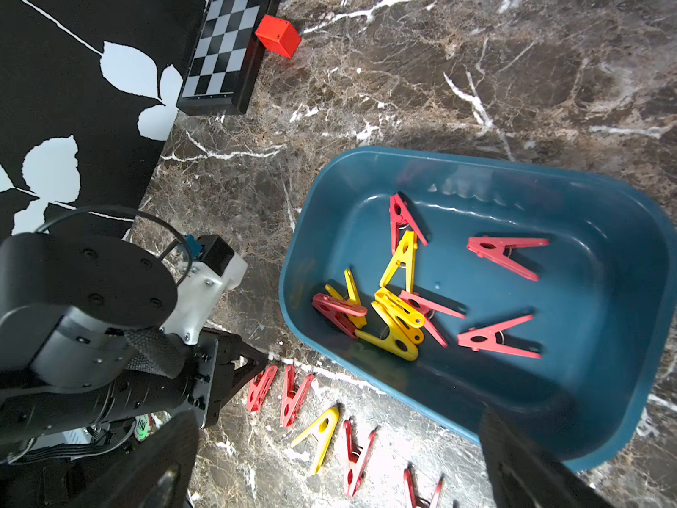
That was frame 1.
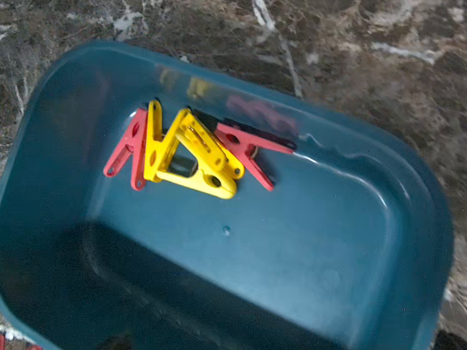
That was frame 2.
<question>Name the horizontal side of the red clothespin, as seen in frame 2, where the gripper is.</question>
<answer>right</answer>
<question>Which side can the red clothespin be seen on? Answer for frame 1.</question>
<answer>right</answer>
